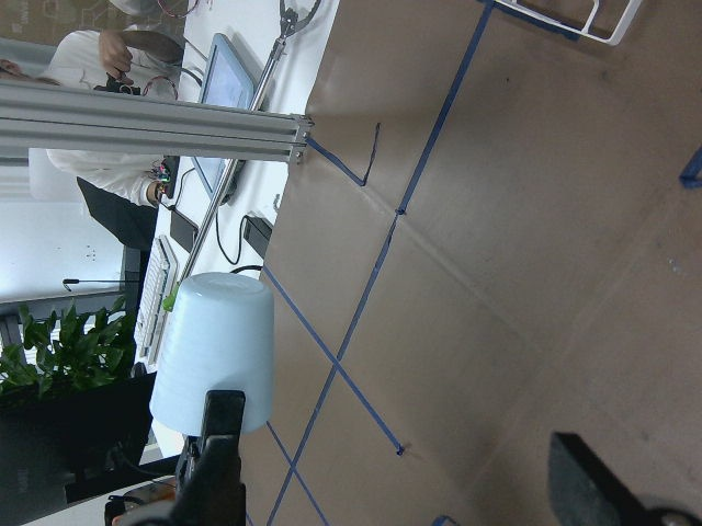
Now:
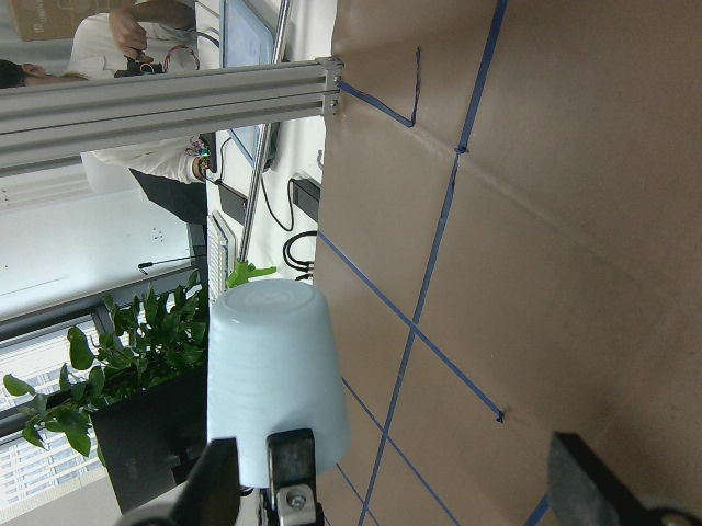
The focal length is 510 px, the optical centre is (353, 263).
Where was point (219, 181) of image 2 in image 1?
[173, 207]
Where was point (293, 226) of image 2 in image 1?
[239, 259]
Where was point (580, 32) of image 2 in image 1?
[502, 136]
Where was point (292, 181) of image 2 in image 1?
[246, 217]
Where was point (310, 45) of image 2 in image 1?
[287, 101]
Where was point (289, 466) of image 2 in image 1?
[220, 418]
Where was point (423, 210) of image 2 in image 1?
[361, 259]
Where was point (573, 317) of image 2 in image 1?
[470, 364]
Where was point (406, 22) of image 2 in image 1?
[371, 101]
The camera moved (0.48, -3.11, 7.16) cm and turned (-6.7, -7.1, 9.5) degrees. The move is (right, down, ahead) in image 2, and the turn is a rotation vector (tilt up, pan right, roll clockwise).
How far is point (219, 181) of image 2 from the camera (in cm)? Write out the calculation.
Match in image 1: (173, 207)
Lens distortion: small
Without the rotation = (173, 207) rotated by (6.7, 7.1, -9.5) degrees = (228, 174)
Shift in x = 228 - 219 = 9 px, too small to triangulate
Estimated depth: about 131.4 cm
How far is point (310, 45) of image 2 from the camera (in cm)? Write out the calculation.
Match in image 1: (287, 101)
Lens distortion: small
Without the rotation = (287, 101) rotated by (6.7, 7.1, -9.5) degrees = (317, 44)
Shift in x = 317 - 310 = 7 px, too small to triangulate
Estimated depth: about 79.9 cm
